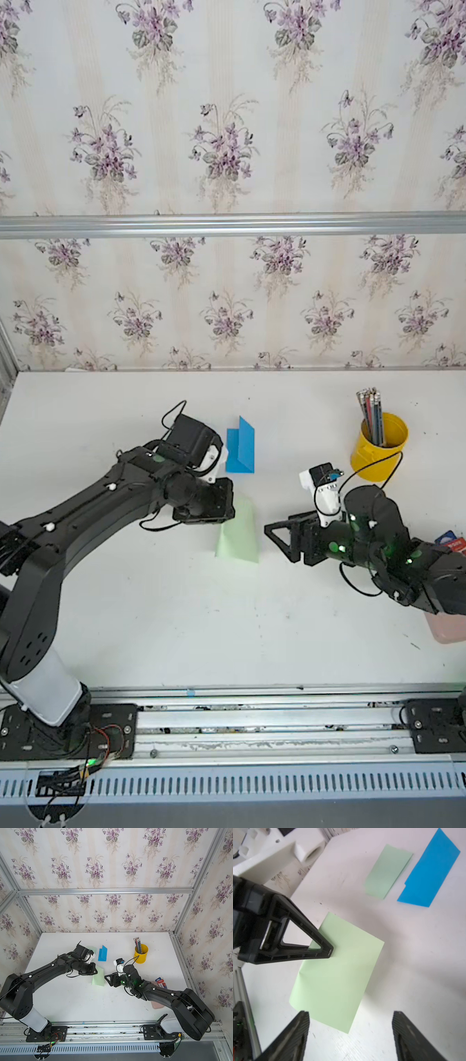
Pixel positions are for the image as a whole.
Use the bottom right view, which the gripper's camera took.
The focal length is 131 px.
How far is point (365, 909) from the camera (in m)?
0.300
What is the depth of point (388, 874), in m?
0.299
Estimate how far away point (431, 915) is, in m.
0.212
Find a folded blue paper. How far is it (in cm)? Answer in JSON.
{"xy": [428, 868], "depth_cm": 22.2}
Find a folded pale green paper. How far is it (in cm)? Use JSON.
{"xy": [388, 871], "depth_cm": 29.6}
